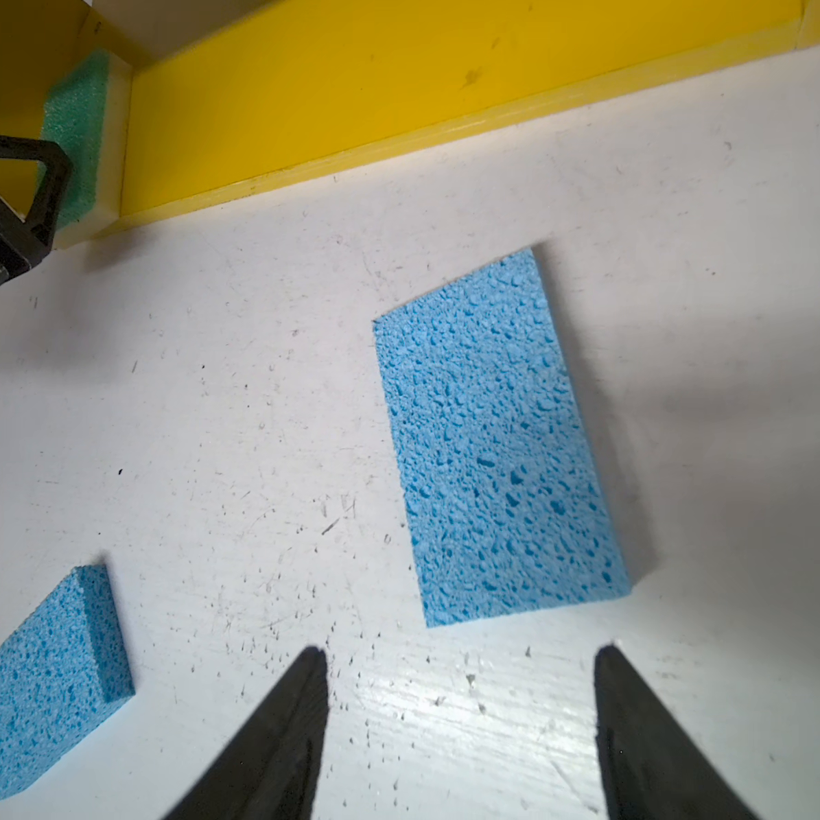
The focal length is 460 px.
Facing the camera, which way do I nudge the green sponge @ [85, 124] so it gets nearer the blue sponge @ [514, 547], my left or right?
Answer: Left
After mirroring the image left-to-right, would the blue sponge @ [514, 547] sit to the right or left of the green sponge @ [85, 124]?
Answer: Left
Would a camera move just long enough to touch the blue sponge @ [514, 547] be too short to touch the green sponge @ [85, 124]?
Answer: Yes
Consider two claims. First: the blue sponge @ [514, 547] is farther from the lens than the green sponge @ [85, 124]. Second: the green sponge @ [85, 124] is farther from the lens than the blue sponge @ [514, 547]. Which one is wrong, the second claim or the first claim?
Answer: The first claim
